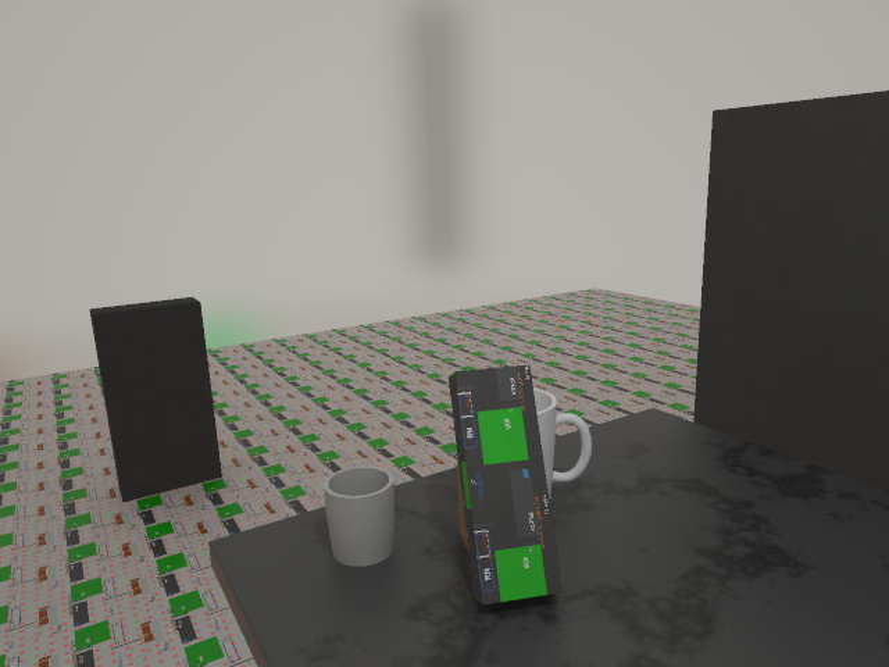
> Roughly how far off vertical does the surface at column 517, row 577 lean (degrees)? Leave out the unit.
26
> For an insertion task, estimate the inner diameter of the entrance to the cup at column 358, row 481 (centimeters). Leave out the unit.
5.4
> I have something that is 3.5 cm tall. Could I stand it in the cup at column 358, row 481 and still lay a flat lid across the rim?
yes
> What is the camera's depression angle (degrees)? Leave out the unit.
14
